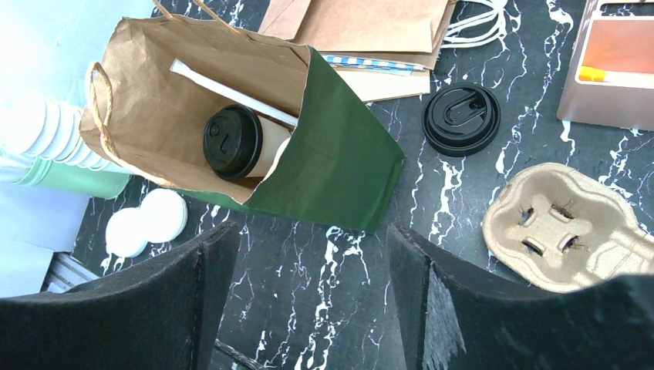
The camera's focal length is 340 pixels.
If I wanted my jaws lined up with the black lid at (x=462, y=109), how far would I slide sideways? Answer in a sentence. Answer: To line the gripper up with the black lid at (x=462, y=109), it needs to move 0.17 m right.
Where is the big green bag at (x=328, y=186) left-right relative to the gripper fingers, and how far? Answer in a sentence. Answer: The lateral offset of the big green bag at (x=328, y=186) from the gripper fingertips is 0.01 m right.
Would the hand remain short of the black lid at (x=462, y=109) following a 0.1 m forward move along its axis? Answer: yes
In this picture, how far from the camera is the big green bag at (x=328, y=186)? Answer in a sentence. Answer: The depth at the big green bag at (x=328, y=186) is 0.28 m.
